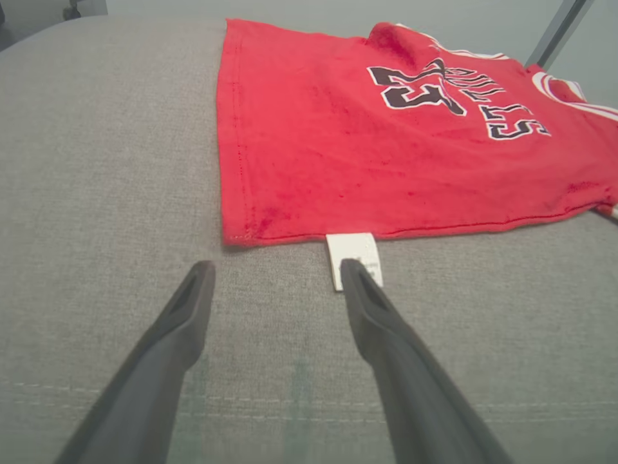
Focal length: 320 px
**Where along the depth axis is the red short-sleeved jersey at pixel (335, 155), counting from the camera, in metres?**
0.213 metres

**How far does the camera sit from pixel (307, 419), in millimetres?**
131 millimetres

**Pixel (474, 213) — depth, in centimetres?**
19.9 centimetres

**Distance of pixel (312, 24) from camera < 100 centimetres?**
Yep

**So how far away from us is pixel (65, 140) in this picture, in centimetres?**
18.7 centimetres

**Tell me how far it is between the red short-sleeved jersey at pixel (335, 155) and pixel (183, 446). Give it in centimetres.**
18.0 centimetres

